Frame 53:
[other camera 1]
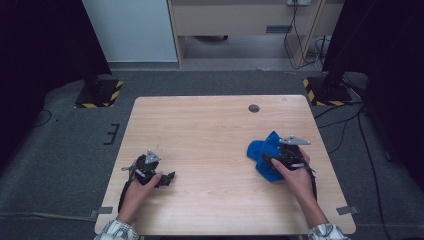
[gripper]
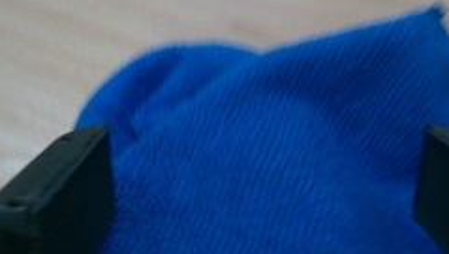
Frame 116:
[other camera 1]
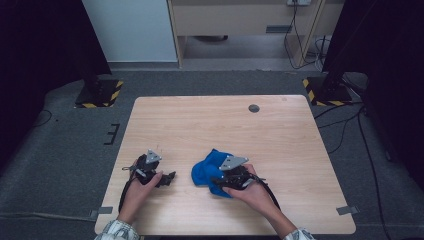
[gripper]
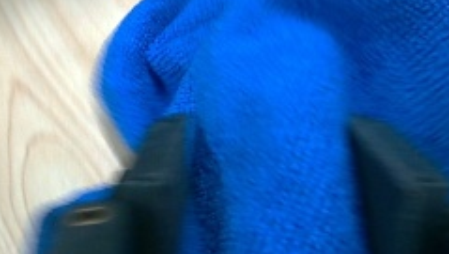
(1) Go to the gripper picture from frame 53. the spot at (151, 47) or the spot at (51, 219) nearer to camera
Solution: The spot at (51, 219)
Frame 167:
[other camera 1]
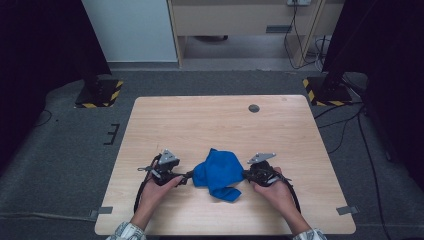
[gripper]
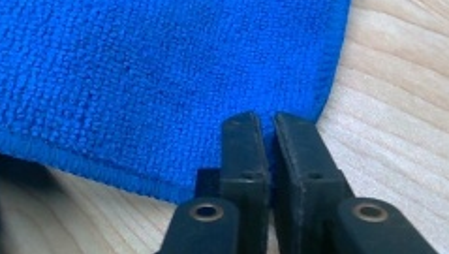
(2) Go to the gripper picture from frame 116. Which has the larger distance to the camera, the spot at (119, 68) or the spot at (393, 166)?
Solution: The spot at (119, 68)
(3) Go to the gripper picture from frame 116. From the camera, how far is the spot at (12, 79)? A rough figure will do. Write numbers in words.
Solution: One hundred seventy-one millimetres
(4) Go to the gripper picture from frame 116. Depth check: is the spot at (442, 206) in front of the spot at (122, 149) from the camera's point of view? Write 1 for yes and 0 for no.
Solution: 1
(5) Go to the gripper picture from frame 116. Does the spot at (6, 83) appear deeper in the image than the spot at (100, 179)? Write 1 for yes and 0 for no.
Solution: 1
